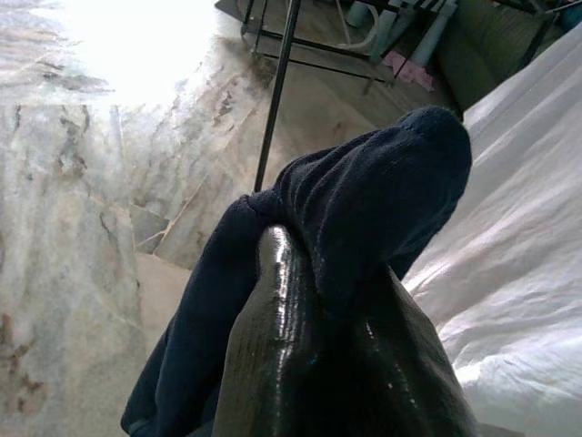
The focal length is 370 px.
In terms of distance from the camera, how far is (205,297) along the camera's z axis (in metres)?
0.114

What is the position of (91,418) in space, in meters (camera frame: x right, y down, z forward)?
(-0.332, 0.331, 0.597)

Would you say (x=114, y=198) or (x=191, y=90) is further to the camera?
(x=191, y=90)

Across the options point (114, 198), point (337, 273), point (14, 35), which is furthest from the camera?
point (14, 35)

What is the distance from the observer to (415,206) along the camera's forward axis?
6.2 centimetres

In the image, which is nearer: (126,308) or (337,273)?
(337,273)

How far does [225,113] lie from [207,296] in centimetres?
102.6

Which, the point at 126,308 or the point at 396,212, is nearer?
the point at 396,212

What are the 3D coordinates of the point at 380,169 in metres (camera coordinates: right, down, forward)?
(0.015, -0.008, 0.062)

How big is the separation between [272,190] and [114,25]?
1303mm

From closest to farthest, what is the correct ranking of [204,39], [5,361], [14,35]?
[5,361] < [14,35] < [204,39]

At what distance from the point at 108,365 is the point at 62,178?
16.82 inches

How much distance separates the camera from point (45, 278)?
2.261 feet

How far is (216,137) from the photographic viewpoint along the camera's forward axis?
1.007 metres

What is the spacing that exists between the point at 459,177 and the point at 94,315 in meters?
0.759

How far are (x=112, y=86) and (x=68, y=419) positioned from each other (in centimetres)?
80.9

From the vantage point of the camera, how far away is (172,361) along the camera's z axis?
123 millimetres

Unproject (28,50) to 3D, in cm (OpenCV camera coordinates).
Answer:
(-70.8, -44.5, 97.5)

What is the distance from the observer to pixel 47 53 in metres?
0.991

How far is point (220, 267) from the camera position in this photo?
0.370 ft

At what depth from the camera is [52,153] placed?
2.740 feet

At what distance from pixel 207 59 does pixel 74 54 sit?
0.377 meters

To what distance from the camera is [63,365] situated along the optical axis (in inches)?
24.58
